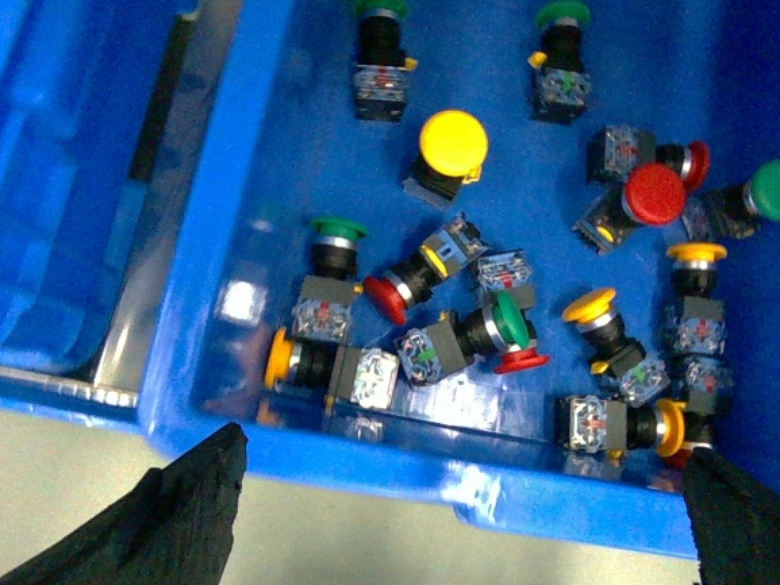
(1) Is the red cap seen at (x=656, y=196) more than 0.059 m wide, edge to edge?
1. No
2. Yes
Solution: 1. No
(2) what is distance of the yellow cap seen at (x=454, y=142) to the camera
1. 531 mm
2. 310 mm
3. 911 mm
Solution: 2. 310 mm
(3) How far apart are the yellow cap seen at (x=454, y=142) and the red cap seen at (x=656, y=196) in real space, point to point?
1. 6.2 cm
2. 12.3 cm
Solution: 2. 12.3 cm
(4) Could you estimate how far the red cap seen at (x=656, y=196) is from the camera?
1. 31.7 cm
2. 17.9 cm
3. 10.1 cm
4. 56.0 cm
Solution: 1. 31.7 cm
